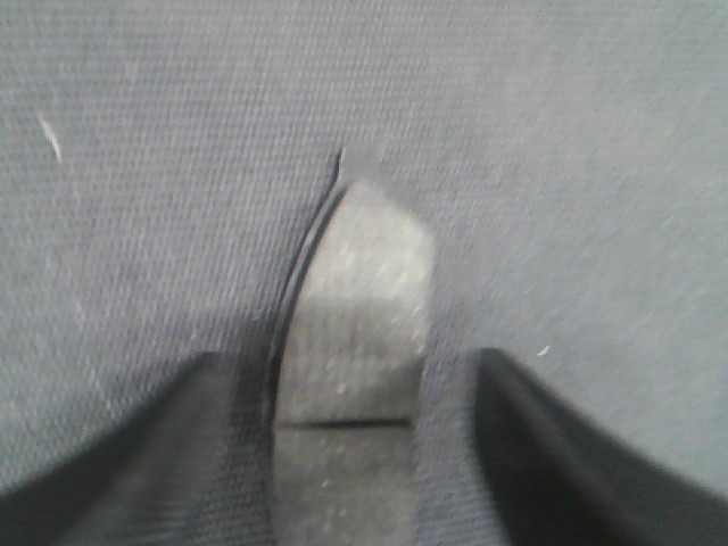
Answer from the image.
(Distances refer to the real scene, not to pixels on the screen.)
range the spot at (303,254) to the spot at (454,363): 2.0 inches
camera-to-spot at (454,363) distance: 5.9 inches
closest between the spot at (303,254) and the spot at (651,422): The spot at (303,254)
spatial distance the spot at (651,422) to the spot at (176,334): 5.3 inches
the spot at (410,26) z distance from camera: 5.7 inches
the spot at (116,216) distance from the spot at (251,245): 1.2 inches
